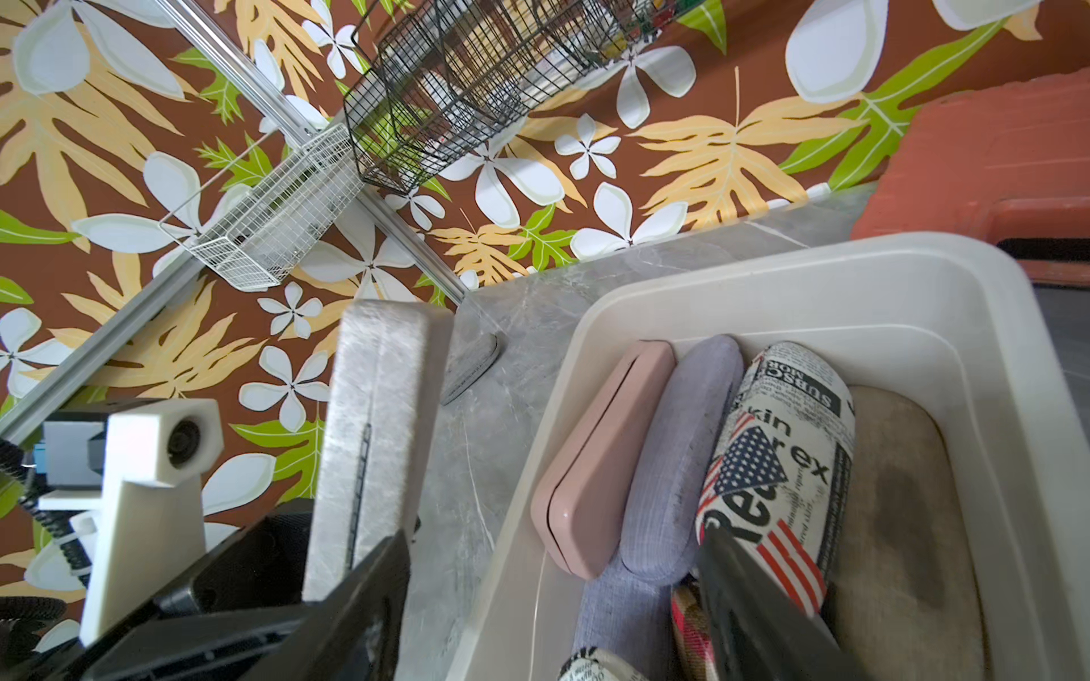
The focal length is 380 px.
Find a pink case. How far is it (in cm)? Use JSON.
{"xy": [581, 495], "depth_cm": 21.6}
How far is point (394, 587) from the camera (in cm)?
9.2
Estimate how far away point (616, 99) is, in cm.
49.3
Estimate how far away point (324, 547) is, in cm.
14.4
